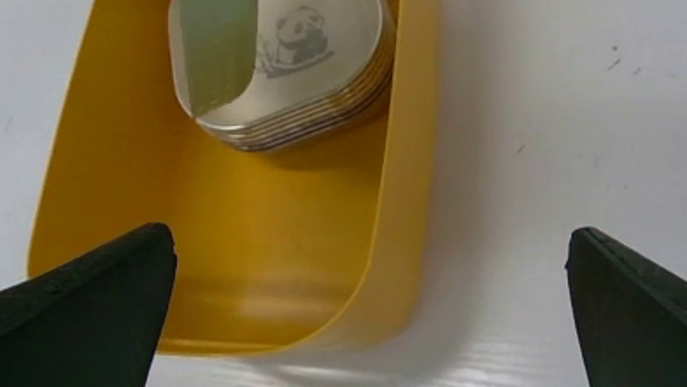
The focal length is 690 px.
How far are the fingers' ends from the orange-yellow plastic bin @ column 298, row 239? In cm, please. A rough figure will do. Say it as you would aloud.
Answer: thirty-one centimetres
